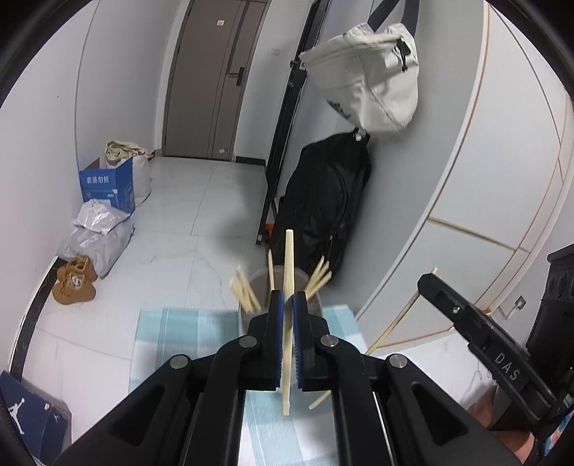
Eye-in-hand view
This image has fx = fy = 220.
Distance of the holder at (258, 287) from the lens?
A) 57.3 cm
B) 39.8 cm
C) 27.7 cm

C

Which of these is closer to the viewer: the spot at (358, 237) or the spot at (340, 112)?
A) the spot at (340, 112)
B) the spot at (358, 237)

A

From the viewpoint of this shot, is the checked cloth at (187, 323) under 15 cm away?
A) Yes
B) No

B

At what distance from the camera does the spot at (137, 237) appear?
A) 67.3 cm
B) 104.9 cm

B

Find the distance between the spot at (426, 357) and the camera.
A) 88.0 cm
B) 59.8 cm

A

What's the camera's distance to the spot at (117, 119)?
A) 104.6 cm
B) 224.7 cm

A

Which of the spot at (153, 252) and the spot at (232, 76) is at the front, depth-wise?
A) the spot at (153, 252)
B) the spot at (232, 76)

A

